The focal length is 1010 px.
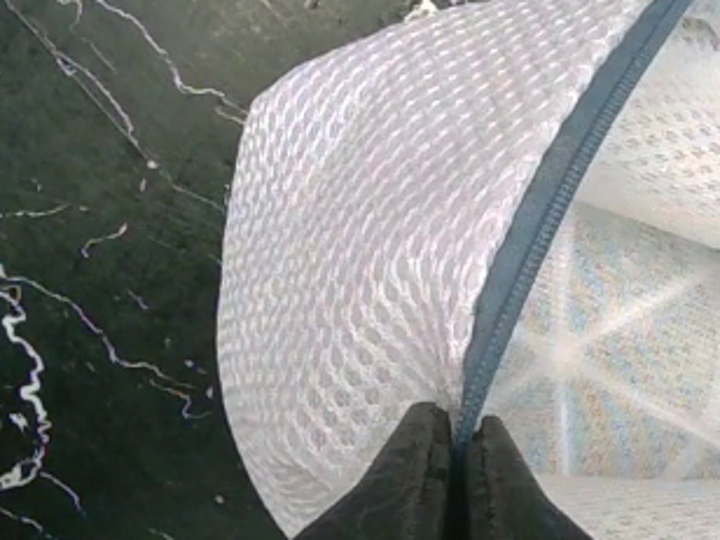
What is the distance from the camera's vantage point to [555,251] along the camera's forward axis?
24.1 cm

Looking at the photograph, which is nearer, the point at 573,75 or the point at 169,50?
the point at 573,75

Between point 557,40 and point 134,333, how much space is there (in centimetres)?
14.6

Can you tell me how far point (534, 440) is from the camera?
0.806 feet

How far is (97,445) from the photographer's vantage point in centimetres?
26.8

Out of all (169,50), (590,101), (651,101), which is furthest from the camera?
(169,50)

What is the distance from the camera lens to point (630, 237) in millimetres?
242

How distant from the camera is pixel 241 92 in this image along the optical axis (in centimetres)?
25.0

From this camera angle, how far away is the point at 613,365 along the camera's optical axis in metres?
0.248

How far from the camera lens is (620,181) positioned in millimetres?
198

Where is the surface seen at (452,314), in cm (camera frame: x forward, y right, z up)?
(14.0, 1.3, -0.6)

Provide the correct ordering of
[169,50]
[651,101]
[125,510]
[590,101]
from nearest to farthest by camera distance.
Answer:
1. [590,101]
2. [651,101]
3. [169,50]
4. [125,510]

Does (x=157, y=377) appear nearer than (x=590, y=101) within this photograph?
No

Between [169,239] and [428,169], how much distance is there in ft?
0.378

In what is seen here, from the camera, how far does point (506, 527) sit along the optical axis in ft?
0.309

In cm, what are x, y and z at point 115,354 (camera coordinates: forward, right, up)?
(26.3, -6.1, -2.1)

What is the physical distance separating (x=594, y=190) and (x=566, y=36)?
50 mm

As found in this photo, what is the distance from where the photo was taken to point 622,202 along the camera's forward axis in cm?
20.3

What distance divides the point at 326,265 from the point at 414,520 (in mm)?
76

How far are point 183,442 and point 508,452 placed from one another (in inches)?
6.40

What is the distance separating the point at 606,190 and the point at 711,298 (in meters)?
0.064

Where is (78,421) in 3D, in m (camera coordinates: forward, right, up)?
(0.266, -0.071, -0.039)

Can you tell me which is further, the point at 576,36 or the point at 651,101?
the point at 651,101
